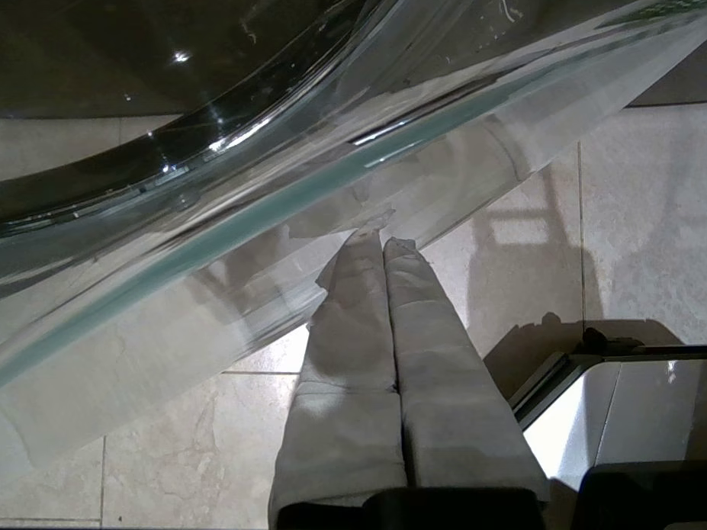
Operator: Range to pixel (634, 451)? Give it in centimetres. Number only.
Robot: 45.2
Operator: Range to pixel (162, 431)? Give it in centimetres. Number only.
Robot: 69.1
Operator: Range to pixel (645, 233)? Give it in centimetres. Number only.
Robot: 73.0
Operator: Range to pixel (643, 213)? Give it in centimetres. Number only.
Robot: 73.4
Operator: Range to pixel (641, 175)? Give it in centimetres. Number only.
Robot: 74.1
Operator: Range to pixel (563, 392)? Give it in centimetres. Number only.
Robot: 45.5
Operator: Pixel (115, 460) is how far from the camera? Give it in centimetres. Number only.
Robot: 68.3
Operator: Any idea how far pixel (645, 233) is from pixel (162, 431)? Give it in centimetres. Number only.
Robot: 75.6
